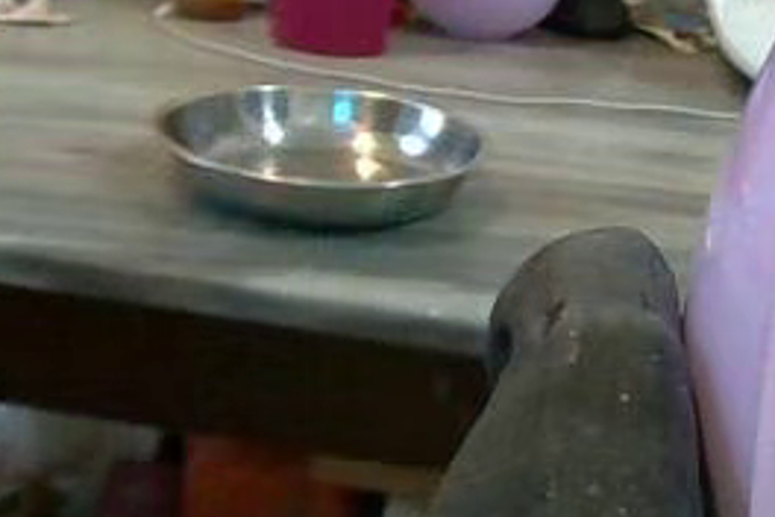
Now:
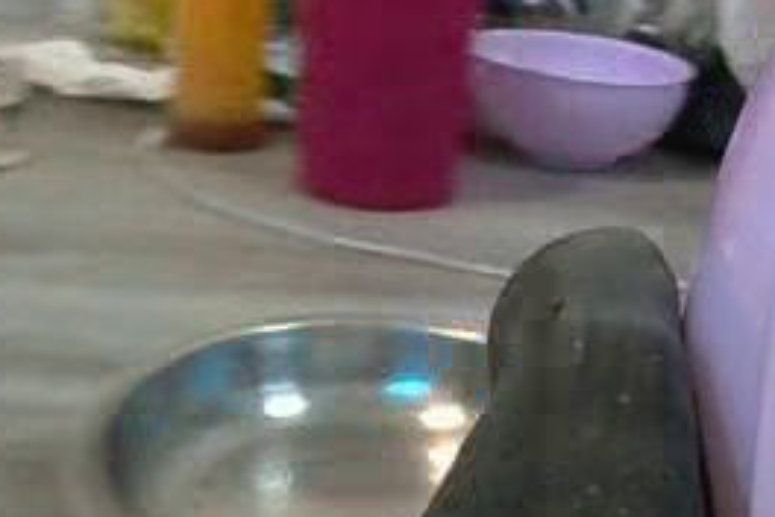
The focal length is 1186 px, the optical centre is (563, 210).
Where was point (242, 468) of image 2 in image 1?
[248, 161]
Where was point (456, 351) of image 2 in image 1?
[376, 99]
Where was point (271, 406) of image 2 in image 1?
[265, 132]
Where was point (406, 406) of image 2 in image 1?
[346, 138]
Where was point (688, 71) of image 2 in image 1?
out of view
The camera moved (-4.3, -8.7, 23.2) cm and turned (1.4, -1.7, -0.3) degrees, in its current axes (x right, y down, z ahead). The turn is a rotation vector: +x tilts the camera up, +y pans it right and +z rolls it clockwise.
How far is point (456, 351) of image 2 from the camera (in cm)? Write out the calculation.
Match in image 1: (376, 99)
Lens distortion: small
Corrected for the turn = (376, 99) rotated by (-1.4, 1.7, 0.3) degrees = (413, 128)
Disparity in y = 128 - 351 = -223 px
Pixels from centre = 128 - 210 = -82 px
Depth = (focal length * move down - pixels from centre * move ahead) / disparity = (1186 * (-8.7) - (-82) * 23.2) / (-223) = (-10318.2 - (-1902.4)) / (-223) = -8415.8 / (-223) = 37.7 cm
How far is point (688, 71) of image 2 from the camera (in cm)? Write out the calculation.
Match in image 1: out of view, so can't triangulate
Depth ~ 72.5 cm
